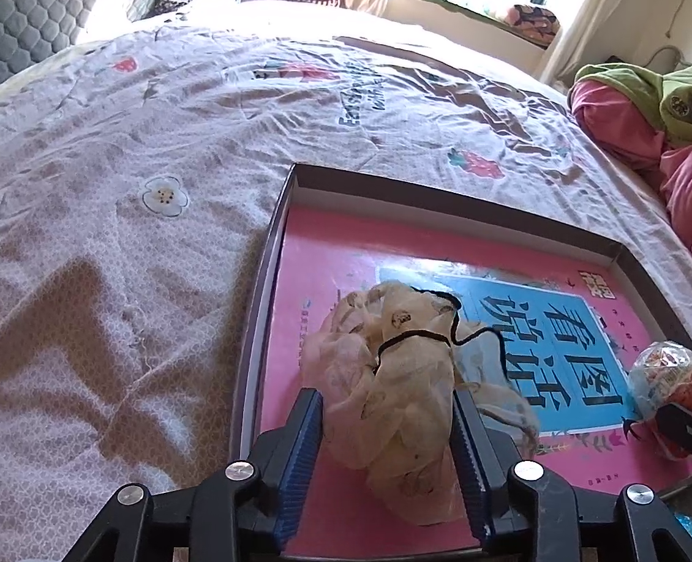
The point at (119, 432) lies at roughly 128 millimeters from the camera.
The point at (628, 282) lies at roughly 273 millimeters from the camera.
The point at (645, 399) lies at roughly 165 millimeters from the camera.
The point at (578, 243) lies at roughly 285 millimeters from the camera.
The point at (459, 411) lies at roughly 96 millimeters from the camera.
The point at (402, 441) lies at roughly 99 millimeters from the camera.
